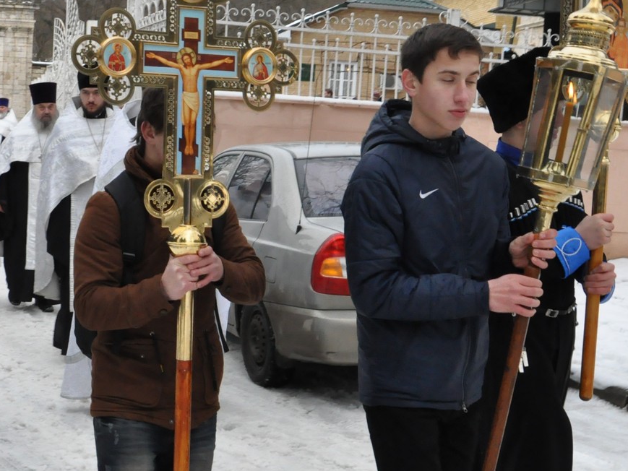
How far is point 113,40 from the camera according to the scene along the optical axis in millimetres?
3250

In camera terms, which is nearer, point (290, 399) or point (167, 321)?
point (167, 321)

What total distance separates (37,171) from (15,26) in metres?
26.0

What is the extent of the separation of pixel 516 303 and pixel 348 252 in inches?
20.0

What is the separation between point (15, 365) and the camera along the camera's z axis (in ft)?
26.4

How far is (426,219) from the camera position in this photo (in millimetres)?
3356

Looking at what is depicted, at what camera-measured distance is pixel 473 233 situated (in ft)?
11.3

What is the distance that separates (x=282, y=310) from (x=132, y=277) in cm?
406

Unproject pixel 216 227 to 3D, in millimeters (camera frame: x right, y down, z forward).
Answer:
(-316, -25, 3626)

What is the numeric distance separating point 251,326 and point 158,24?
7006mm

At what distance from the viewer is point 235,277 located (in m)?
3.45

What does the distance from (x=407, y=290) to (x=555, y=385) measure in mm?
1078

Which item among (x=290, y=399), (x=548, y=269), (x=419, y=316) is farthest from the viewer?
(x=290, y=399)

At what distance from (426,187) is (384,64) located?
10088mm

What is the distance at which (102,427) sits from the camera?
135 inches

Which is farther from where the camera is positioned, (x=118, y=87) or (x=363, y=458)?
(x=363, y=458)

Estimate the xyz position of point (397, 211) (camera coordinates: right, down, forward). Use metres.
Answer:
(0.24, -0.07, 3.33)

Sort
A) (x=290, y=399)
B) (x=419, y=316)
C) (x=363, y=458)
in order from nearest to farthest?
(x=419, y=316)
(x=363, y=458)
(x=290, y=399)

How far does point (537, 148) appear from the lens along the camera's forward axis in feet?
12.3

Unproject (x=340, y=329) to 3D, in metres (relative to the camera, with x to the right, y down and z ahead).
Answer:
(0.16, 0.60, 7.22)

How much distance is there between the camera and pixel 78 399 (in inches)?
233

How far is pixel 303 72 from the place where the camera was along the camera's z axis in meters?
14.5

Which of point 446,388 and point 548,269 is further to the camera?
point 548,269
